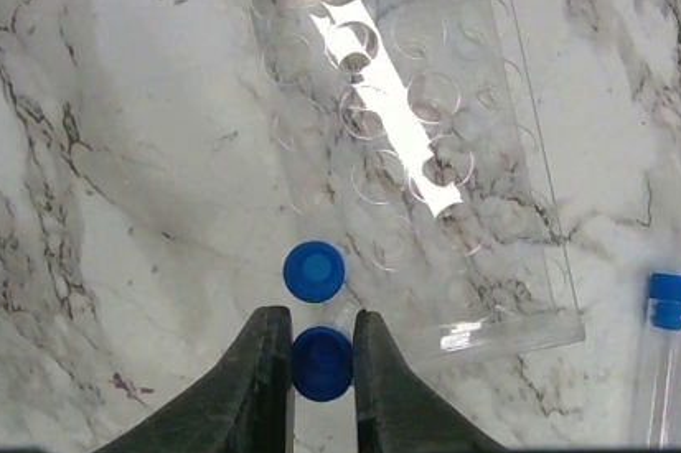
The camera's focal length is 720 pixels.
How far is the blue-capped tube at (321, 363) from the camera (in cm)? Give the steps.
True span ≈ 1.4 cm
Opposite edges: (321, 326), (321, 402)
Apparent span = 402 - 326 = 76 px
Distance from the camera = focal length * true span / apparent span = 720 * 1.4 / 76 = 13.3 cm
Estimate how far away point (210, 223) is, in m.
0.235
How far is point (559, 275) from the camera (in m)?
0.231
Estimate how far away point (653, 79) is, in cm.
23.3
